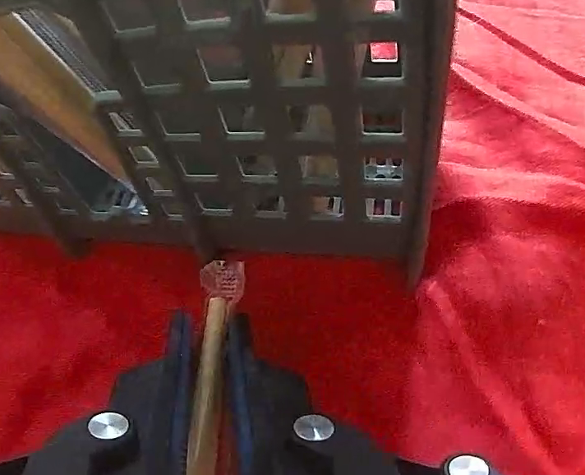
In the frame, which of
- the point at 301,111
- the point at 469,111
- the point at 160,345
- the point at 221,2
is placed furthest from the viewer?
the point at 469,111

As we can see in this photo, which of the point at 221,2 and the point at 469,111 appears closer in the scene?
the point at 221,2

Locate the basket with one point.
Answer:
(279, 59)

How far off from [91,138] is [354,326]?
82 mm

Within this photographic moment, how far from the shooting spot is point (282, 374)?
0.326 feet

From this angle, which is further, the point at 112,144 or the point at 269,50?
the point at 112,144

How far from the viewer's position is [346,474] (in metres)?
0.071

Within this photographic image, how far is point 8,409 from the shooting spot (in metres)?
0.121

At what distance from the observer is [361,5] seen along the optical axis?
0.242 feet

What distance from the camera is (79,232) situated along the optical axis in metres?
0.150

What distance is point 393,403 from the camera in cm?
11.3

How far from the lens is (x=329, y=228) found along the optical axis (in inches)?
5.04

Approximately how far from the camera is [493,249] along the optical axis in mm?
124

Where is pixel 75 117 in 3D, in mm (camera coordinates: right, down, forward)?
(-52, -29, 111)

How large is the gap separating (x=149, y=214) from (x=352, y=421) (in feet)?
0.253

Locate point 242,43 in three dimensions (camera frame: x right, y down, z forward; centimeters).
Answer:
(-0.8, -3.3, 8.2)

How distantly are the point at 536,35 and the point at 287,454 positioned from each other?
0.173m

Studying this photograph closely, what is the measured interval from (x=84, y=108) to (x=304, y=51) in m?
0.059
